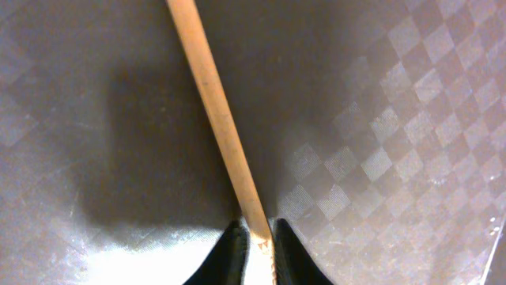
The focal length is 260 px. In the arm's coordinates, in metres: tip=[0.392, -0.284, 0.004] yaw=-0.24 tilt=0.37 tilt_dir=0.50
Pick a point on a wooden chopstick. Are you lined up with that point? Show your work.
Wooden chopstick: at (217, 119)
Going straight down, the gripper lands at: (250, 230)
Error right in the picture ≈ -0.011 m
Error up in the picture ≈ 0.043 m
Picture right, in the arm's axes = (cos(yaw), sin(yaw)) = (cos(-0.24), sin(-0.24)) = (0.971, -0.238)
Picture up, in the arm's axes = (-sin(yaw), cos(yaw)) = (0.238, 0.971)
Move = error right × picture right + error up × picture up = -0.011 × (0.971, -0.238) + 0.043 × (0.238, 0.971) = (0.000, 0.044) m
Goal = tip + move = (0.392, -0.284) + (0.000, 0.044) = (0.392, -0.240) m
Distance to move = √(0.000² + 0.044²) = 0.044 m
Lined up (within 0.02 m)? 0.044 ≥ 0.02, so no
